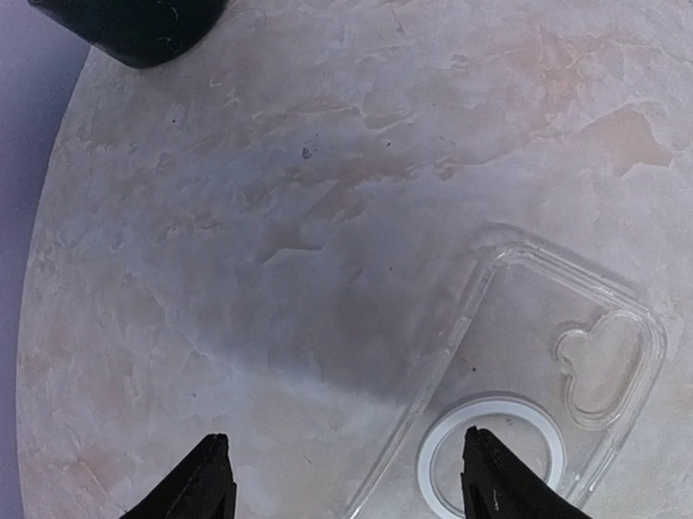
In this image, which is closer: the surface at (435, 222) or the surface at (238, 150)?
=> the surface at (435, 222)
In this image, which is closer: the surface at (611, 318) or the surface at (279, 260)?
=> the surface at (611, 318)
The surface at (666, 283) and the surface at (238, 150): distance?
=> Just about 0.190 m.
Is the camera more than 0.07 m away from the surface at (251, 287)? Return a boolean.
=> True
